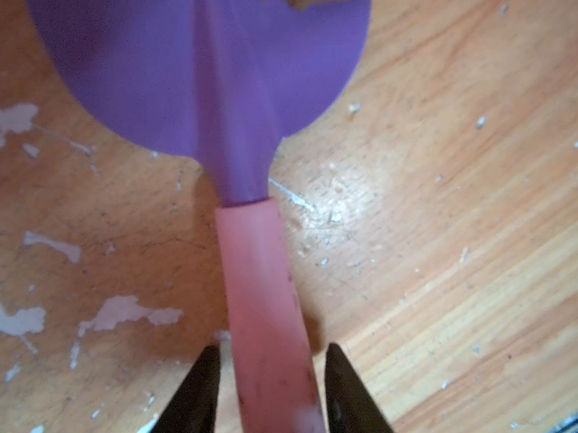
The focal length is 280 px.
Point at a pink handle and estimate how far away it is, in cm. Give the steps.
Pixel: (283, 428)
Endpoints: (232, 339), (304, 326)
Apparent size = sqrt((304 - 232)^2 + (339 - 326)^2) = 73 px
Actual size ≈ 1.9 cm
Distance from the camera = focal length * actual size / apparent size = 280 * 1.9 / 73 = 7.3 cm
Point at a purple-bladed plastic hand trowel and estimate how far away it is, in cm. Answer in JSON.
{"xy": [196, 65], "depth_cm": 6.5}
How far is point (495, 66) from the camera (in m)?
0.079
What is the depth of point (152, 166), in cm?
7.3
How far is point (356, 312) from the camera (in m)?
0.098
